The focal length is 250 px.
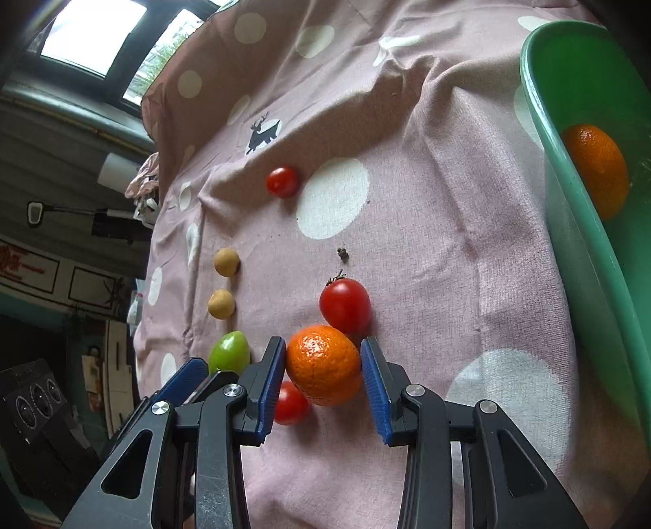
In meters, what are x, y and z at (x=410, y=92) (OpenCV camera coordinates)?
(0.060, -0.130, 0.132)

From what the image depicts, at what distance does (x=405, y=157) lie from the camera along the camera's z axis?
0.483 feet

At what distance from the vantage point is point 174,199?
0.429m

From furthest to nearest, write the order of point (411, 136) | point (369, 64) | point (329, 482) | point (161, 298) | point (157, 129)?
point (157, 129), point (161, 298), point (369, 64), point (411, 136), point (329, 482)

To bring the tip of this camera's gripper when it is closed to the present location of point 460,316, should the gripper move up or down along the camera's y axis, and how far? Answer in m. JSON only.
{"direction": "up", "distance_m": 0.019}

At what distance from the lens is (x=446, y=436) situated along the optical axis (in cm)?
5.4

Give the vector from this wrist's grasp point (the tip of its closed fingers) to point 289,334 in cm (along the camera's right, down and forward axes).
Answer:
(-2.6, 0.2, 4.4)

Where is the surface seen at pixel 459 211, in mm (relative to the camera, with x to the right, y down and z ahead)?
(68, -34, 110)

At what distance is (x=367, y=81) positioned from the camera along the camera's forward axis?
0.477 ft

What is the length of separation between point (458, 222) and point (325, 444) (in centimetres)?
15.0

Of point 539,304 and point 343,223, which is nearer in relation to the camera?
point 539,304

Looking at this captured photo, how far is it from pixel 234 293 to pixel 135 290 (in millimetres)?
1001

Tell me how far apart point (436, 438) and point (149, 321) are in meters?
0.460

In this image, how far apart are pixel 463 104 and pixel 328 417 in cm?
19.9

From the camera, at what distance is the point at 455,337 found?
10.2cm

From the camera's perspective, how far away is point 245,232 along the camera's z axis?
240mm

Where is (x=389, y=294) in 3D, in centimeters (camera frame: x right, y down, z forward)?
(3.6, 0.8, 13.6)

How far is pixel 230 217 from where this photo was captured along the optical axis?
24.6 cm

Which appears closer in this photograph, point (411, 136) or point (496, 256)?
point (496, 256)

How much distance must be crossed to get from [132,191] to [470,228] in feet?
2.648

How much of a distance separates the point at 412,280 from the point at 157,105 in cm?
64.6

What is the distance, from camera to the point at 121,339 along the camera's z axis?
4.830 ft

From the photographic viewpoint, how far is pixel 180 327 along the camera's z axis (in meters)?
0.285

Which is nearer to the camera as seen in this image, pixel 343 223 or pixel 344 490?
pixel 344 490

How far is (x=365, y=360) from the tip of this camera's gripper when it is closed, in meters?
0.029

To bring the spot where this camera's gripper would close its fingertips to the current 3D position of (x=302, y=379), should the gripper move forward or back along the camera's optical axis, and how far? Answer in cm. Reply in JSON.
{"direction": "back", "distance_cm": 1.9}

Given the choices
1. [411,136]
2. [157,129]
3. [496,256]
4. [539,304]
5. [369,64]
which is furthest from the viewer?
[157,129]
